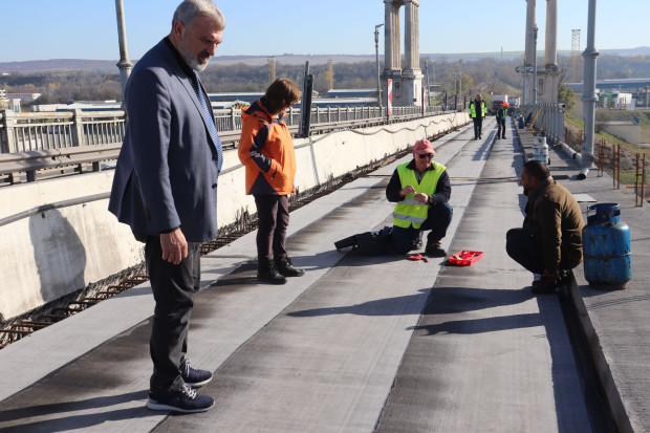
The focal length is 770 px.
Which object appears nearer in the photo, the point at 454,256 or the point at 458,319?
the point at 458,319

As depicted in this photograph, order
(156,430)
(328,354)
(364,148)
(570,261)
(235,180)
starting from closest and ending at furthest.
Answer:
(156,430), (328,354), (570,261), (235,180), (364,148)

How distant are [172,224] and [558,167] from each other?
16574 mm

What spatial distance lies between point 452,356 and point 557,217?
194 cm

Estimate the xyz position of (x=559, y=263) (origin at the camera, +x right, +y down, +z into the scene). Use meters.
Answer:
(2.14, 0.43, 7.00)

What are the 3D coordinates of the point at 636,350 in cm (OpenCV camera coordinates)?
(203, 87, 500)

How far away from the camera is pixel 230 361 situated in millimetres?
5387

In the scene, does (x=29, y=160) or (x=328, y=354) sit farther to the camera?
(x=29, y=160)

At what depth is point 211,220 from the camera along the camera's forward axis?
165 inches

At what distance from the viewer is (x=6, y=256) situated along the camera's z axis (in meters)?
6.38

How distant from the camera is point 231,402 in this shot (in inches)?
183

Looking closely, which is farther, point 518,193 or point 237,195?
point 518,193

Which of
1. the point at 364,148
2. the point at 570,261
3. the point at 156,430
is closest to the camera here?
the point at 156,430

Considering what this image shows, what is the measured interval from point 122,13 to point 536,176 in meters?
16.3

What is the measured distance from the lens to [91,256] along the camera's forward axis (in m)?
7.61

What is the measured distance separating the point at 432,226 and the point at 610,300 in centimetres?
287

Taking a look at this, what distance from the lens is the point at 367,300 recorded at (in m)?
7.03

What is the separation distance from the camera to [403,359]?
5.42 m

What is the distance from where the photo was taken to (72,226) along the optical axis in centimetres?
733

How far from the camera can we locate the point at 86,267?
749 centimetres

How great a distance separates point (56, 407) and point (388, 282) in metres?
3.90

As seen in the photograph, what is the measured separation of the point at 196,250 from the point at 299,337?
73.4 inches

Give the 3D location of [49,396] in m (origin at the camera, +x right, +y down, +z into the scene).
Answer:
(-1.69, 1.11, 4.72)
